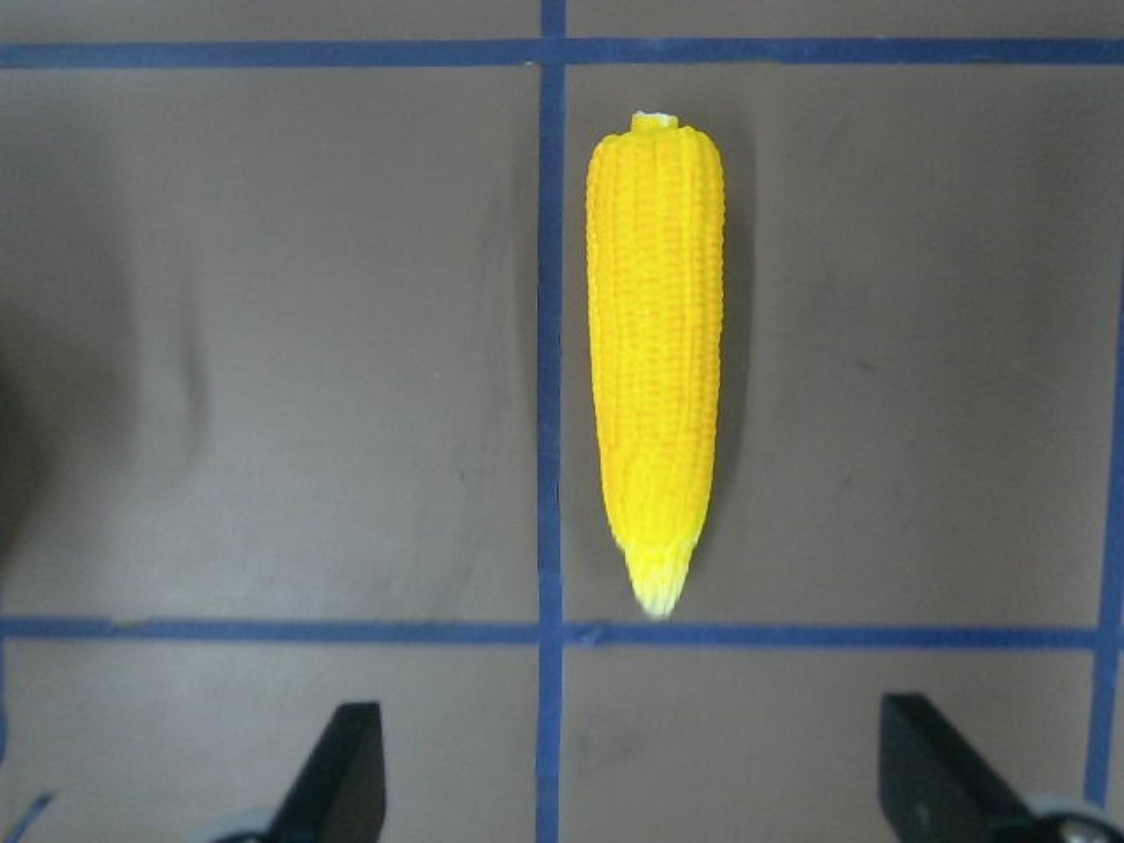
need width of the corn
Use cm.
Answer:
4.7
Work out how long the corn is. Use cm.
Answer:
18.6
